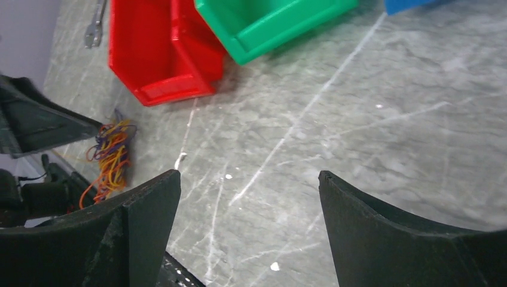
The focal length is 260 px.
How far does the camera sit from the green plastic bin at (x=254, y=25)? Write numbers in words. twenty-four centimetres
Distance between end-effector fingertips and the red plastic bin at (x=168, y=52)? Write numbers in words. twenty-nine centimetres
